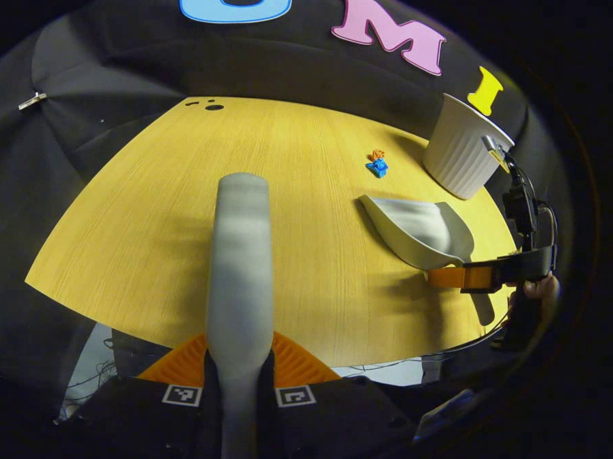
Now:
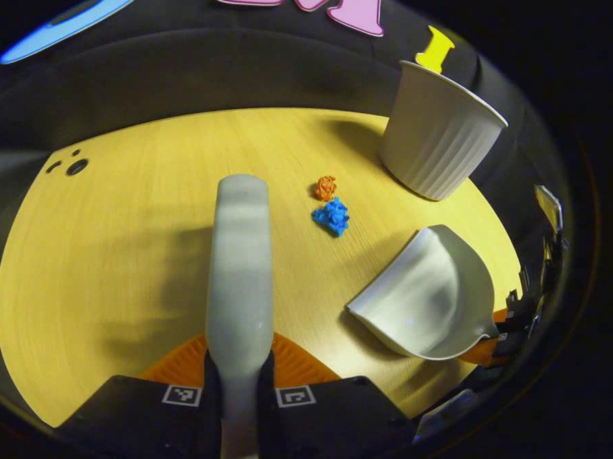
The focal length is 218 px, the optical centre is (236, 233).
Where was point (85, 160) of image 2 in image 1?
[219, 106]
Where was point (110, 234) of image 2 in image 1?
[242, 139]
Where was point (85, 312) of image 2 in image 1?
[212, 164]
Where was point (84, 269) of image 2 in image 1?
[219, 148]
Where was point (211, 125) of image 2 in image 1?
[313, 112]
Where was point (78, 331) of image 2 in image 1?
[200, 171]
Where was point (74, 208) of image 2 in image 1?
[215, 124]
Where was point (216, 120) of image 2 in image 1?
[316, 111]
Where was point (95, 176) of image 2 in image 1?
[232, 115]
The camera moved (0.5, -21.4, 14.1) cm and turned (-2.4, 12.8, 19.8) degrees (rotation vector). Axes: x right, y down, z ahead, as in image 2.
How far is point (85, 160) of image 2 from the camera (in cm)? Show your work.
Match in image 1: (219, 106)
Lens distortion: too large to triangulate
Depth by eye ≈ 33.9 cm
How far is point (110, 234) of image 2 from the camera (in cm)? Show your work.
Match in image 1: (242, 139)
Lens distortion: too large to triangulate
Depth by eye ≈ 24.4 cm
